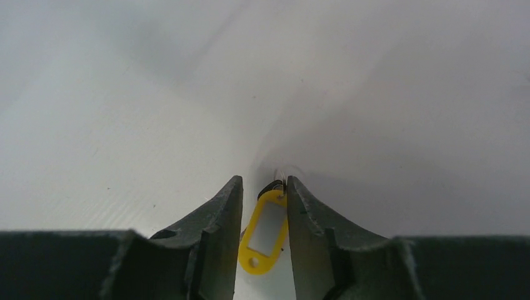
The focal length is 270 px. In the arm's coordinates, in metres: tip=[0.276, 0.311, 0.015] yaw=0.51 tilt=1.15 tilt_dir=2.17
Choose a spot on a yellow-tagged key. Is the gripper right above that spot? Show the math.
Yellow-tagged key: pixel (260, 252)
Where the gripper would land: (268, 183)
Error right in the picture ≈ -0.004 m
Error up in the picture ≈ -0.039 m
Picture right, in the arm's axes = (cos(yaw), sin(yaw)) = (cos(0.51), sin(0.51)) = (0.873, 0.488)
Picture up, in the arm's axes = (-sin(yaw), cos(yaw)) = (-0.488, 0.873)
Move = error right * picture right + error up * picture up = -0.004 * (0.873, 0.488) + (-0.039) * (-0.488, 0.873) = (0.016, -0.036) m
Target = tip + move = (0.276, 0.311) + (0.016, -0.036) = (0.292, 0.275) m
Length of the move = sqrt(0.016^2 + (-0.036)^2) = 0.039 m
Lined up (within 0.02 m)? 0.039 >= 0.02, so no
